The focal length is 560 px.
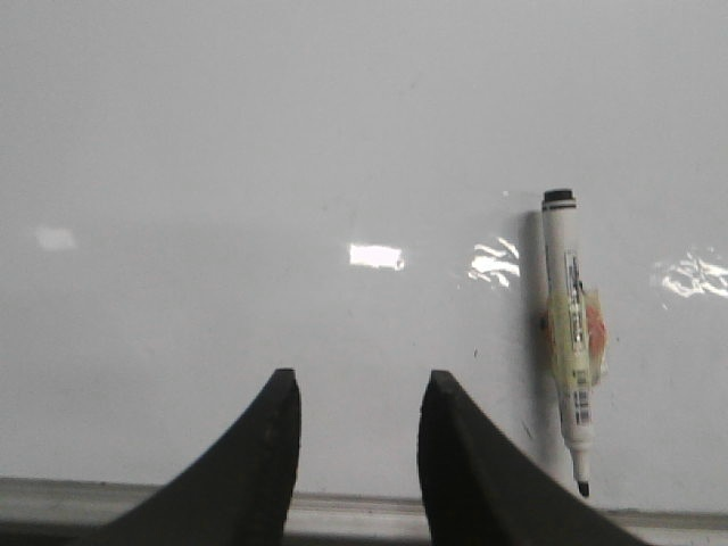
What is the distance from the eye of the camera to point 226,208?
10.46 inches

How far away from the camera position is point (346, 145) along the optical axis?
0.270 meters

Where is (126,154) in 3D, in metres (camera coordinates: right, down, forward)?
(-0.110, -0.045, 0.262)

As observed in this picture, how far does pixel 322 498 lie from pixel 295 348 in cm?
7.3

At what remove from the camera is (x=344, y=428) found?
27.0 cm

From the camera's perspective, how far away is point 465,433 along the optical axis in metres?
0.087

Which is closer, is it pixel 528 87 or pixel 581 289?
pixel 581 289

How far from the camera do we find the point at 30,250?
259 mm

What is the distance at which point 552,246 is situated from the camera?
0.837ft

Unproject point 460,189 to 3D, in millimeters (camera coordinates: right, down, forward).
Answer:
(47, -30, 274)

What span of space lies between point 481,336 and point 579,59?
0.474 feet

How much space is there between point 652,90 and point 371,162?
0.145 meters

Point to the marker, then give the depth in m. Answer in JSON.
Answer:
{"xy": [569, 334], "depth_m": 0.254}

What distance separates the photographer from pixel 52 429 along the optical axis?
0.855ft

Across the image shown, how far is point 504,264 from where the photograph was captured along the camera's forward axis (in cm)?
27.6

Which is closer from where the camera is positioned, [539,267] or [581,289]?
[581,289]

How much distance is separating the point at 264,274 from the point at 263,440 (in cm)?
18.8

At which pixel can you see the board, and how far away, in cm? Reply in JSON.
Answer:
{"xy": [286, 171], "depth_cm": 26.8}

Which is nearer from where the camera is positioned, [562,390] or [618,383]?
[562,390]
